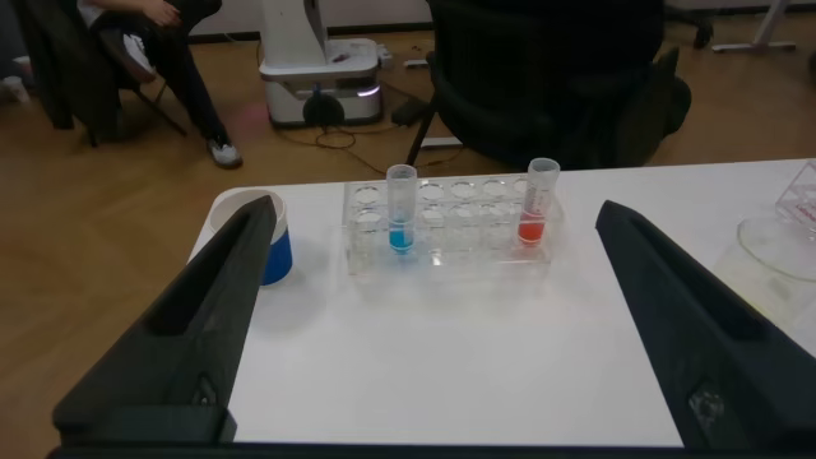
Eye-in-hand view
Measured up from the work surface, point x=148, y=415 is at 297 millimetres.
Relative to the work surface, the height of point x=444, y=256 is 0 millimetres.
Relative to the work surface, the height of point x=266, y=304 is 0 millimetres.
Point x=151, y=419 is 297 millimetres above the work surface.
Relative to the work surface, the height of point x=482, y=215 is 41 millimetres.
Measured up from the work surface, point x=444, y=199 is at 50 millimetres.
